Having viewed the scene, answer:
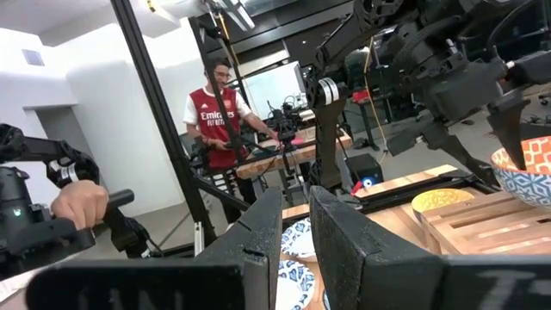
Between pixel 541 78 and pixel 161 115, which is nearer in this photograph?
pixel 541 78

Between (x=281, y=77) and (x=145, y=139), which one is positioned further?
(x=281, y=77)

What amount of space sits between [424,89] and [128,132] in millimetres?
4711

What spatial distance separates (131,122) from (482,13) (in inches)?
186.33

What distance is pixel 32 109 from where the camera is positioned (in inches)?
150.67

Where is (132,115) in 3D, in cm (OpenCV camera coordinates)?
(-216.9, -61.0, 431.6)

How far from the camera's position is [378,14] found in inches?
13.38

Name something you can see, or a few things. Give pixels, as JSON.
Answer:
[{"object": "red shirt", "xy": [219, 120]}]

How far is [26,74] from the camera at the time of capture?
3.877m

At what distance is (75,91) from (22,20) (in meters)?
1.053

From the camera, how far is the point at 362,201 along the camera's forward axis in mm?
804

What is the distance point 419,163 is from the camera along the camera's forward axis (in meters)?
3.351

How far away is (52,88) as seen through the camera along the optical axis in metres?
4.141

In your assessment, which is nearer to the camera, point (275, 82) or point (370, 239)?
point (370, 239)

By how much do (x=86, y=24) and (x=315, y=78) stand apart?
4.928 m

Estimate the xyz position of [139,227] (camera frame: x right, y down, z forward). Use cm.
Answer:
(-42.0, 22.9, 88.3)

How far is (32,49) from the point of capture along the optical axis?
408.2 cm

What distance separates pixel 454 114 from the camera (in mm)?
282
